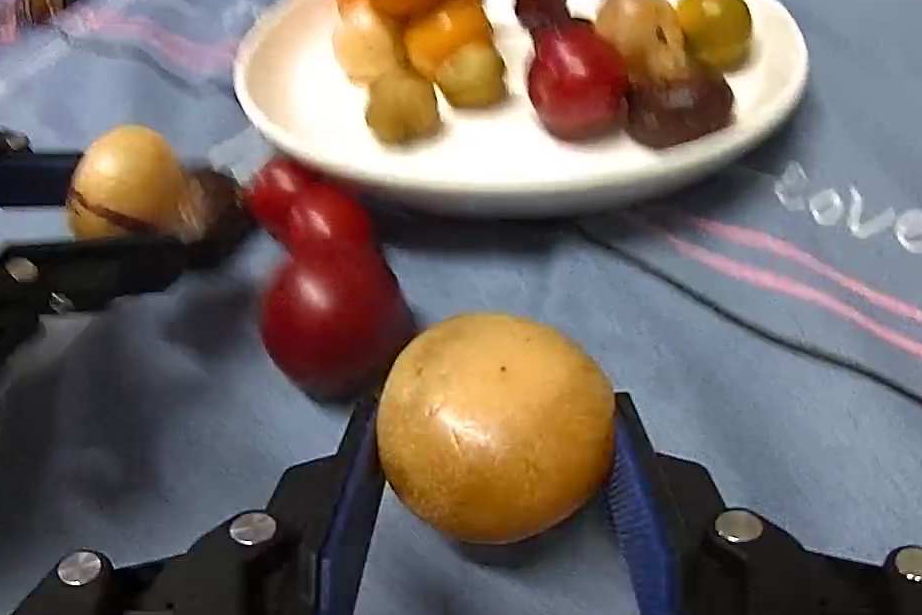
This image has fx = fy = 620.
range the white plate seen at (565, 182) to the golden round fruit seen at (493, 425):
4 inches
